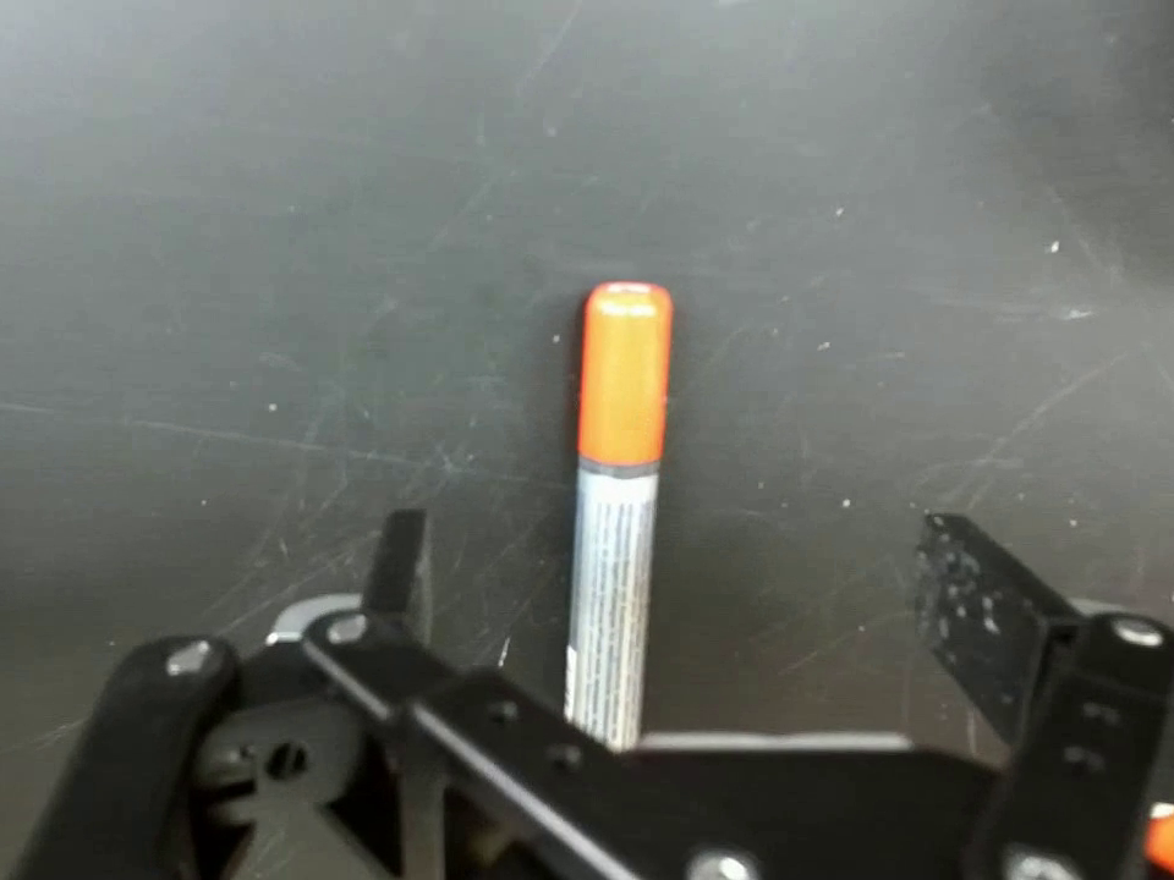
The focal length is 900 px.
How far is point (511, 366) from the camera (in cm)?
20.2
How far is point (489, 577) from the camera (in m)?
0.219
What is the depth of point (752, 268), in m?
0.198
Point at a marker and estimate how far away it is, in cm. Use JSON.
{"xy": [620, 362], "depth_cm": 18.8}
